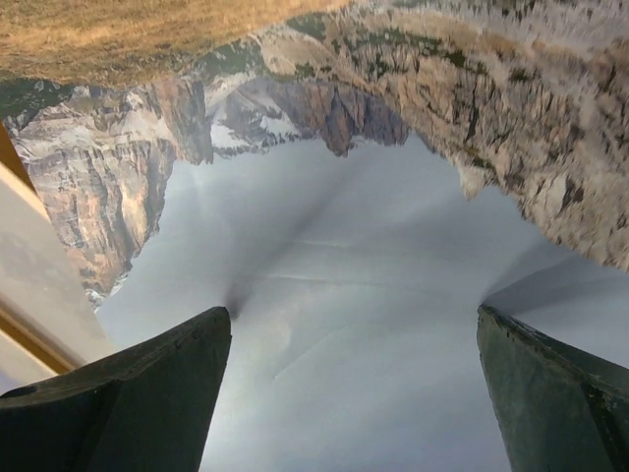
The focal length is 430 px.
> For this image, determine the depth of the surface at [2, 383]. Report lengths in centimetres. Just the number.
77.7
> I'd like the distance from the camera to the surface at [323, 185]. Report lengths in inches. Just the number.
5.2
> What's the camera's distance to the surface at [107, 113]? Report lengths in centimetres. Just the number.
13.6
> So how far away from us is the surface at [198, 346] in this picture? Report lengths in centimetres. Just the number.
12.0
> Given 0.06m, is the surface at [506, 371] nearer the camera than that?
nope
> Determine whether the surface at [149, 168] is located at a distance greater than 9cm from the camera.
yep
